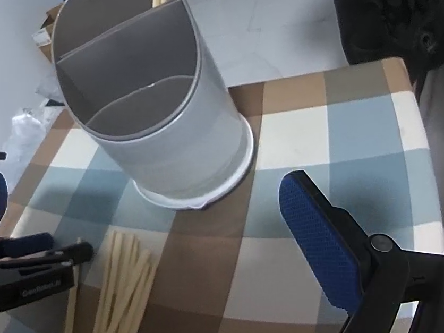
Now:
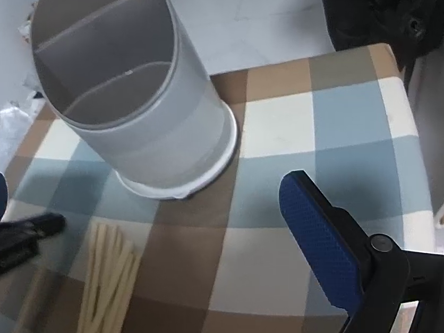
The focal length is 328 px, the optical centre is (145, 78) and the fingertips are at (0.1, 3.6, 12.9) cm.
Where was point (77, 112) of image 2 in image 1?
[99, 123]
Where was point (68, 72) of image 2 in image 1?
[90, 83]
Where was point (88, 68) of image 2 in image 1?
[110, 79]
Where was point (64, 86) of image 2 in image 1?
[86, 97]
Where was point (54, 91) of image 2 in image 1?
[77, 102]
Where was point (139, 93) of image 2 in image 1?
[161, 106]
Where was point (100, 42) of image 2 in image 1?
[122, 54]
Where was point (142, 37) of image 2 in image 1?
[165, 51]
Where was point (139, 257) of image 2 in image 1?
[155, 265]
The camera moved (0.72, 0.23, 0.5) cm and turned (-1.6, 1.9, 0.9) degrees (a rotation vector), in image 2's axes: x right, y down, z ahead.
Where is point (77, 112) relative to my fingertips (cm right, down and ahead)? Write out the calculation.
Match in image 1: (99, 123)
Lens distortion: small
Corrected for the turn = (99, 123) rotated by (1.6, -1.9, -0.9) degrees = (89, 115)
Parallax in x = 89 - 77 = 12 px
Pixels from centre = 89 - 145 = -56 px
Depth = (focal length * move right - pixels from centre * move ahead) / parallax = (328 * 0.72 - (-56) * 0.5) / 12 = (236.16 - (-28)) / 12 = 264.16 / 12 = 22.0 cm
Right of the camera = (x - centre x) * depth / focal length = (77 - 145) * 22.0 / 328 = -4.6 cm
Down from the camera = (y - centre y) * depth / focal length = (112 - 78) * 22.0 / 328 = 2.3 cm
Offset = (right, down, depth) - fingertips = (-4.6, 2.3, 22.0) - (0.1, 3.6, 12.9) = (-4.7, -1.3, 9.1) cm
Between the fingers? no
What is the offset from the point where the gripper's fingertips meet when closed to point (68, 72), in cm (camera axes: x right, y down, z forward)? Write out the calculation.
Match in image 1: (90, 83)
Lens distortion: too large to triangulate
Estimated depth: about 24.2 cm
Right of the camera = (x - centre x) * depth / focal length = (68 - 145) * 24.2 / 328 = -5.7 cm
Down from the camera = (y - centre y) * depth / focal length = (72 - 78) * 24.2 / 328 = -0.4 cm
Offset = (right, down, depth) - fingertips = (-5.7, -0.4, 24.2) - (0.1, 3.6, 12.9) = (-5.8, -4.0, 11.3) cm
Between the fingers? no
